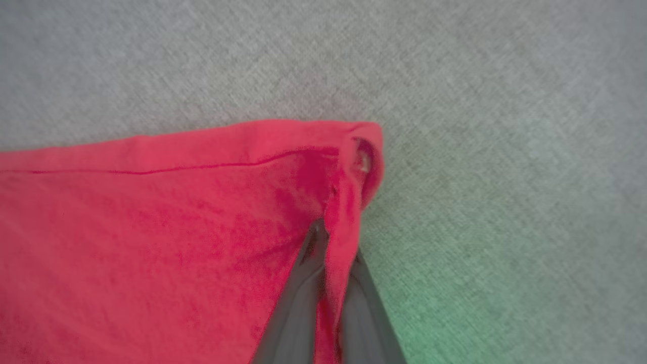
The camera sees the spot at pixel [564, 55] at a depth of 4 inches.
The camera is separated from the spot at pixel [311, 101] by 4 inches.
The spot at pixel [581, 207] sits 4 inches from the camera.
